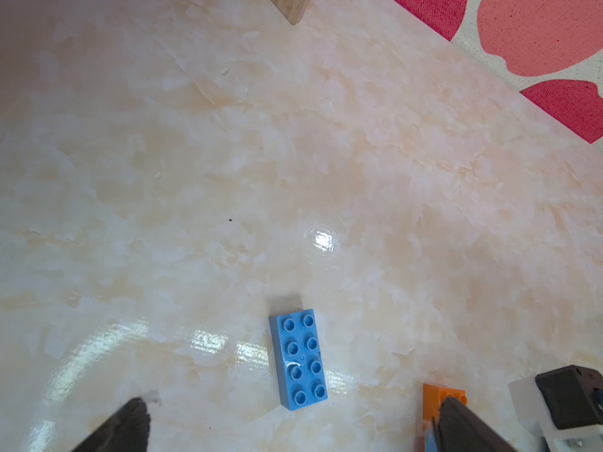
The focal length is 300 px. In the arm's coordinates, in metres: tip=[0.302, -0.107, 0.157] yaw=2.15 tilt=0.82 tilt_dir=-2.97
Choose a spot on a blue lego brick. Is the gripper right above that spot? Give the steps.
Blue lego brick: pixel (293, 334)
Going straight down, the gripper lands at: (220, 364)
Gap right in the picture ≈ 0.051 m
Gap up in the picture ≈ 0.019 m
Picture right, in the arm's axes = (cos(yaw), sin(yaw)) = (cos(2.15), sin(2.15)) = (-0.547, 0.837)
Picture up, in the arm's axes = (-sin(yaw), cos(yaw)) = (-0.837, -0.547)
Move = gap right · picture right + gap up · picture up = 0.051 · (-0.547, 0.837) + 0.019 · (-0.837, -0.547) = (-0.044, 0.032) m
New position = tip + move = (0.302, -0.107) + (-0.044, 0.032) = (0.258, -0.075) m
Distance to move = √((-0.044)² + 0.032²) = 0.054 m
Lined up (within 0.02 m)? 0.054 ≥ 0.02, so no
